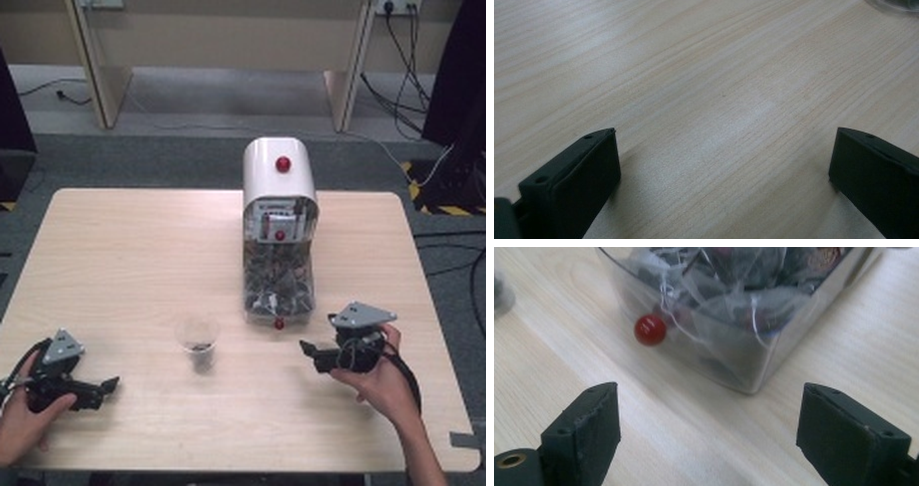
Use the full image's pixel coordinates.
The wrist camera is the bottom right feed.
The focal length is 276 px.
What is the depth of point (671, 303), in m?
0.13
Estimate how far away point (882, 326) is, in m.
0.20
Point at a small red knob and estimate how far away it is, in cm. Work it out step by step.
Location: (650, 328)
Edge pixels: (634, 330), (666, 330)
Span in pixels = 666 - 634 = 32 px
True span ≈ 1.7 cm
Distance = focal length · true span / span in pixels = 276 · 1.7 / 32 = 14.7 cm
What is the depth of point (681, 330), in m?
0.14
